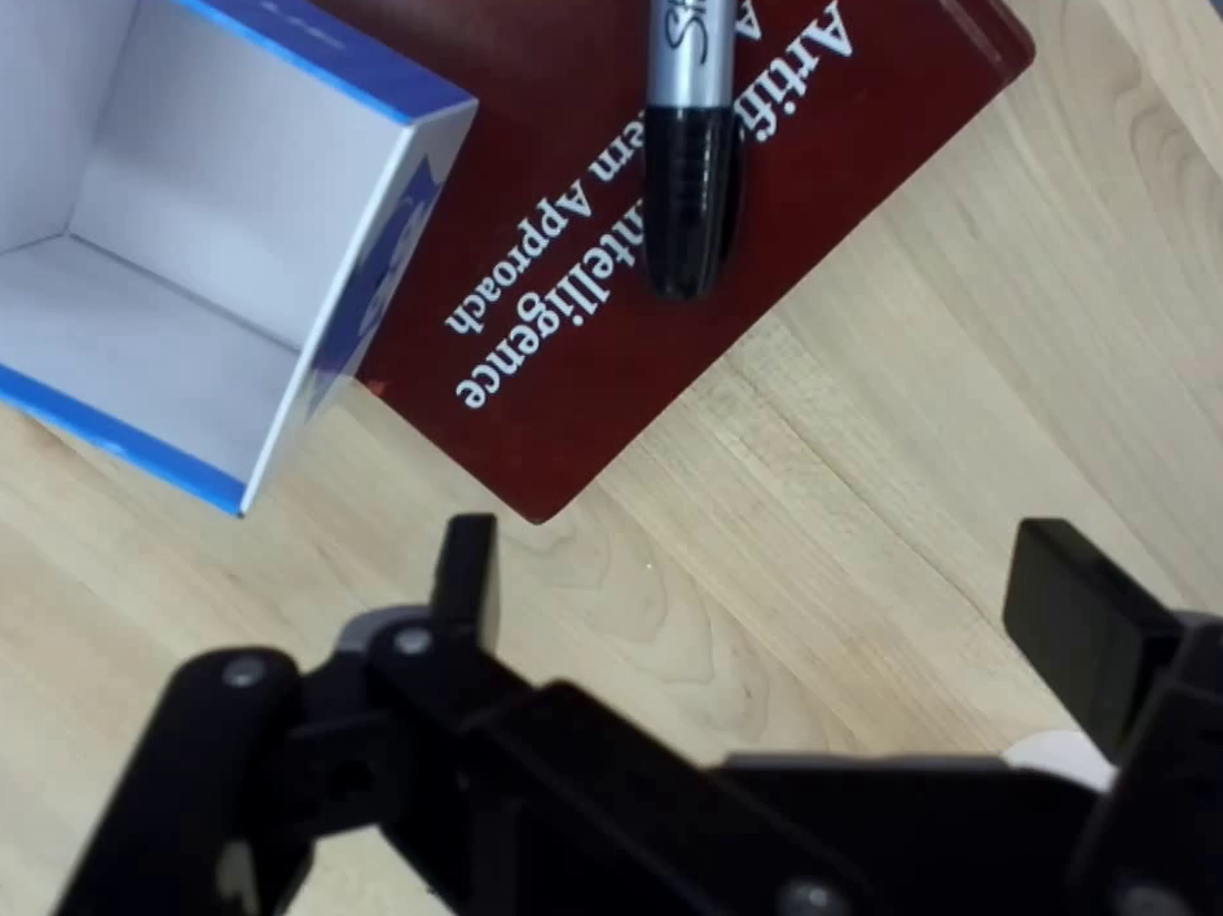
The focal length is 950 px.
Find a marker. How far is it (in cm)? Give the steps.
Pixel: (691, 153)
Opposite edges: (643, 142), (739, 142)
Span in the image = 739 - 643 = 96 px
Actual span ≈ 2.4 cm
Depth = focal length × actual span / span in the image = 950 × 2.4 / 96 = 23.8 cm
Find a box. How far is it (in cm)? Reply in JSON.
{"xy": [237, 179], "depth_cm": 26.1}
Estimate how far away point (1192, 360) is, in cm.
31.4
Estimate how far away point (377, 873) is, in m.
0.407
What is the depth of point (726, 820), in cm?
7.8
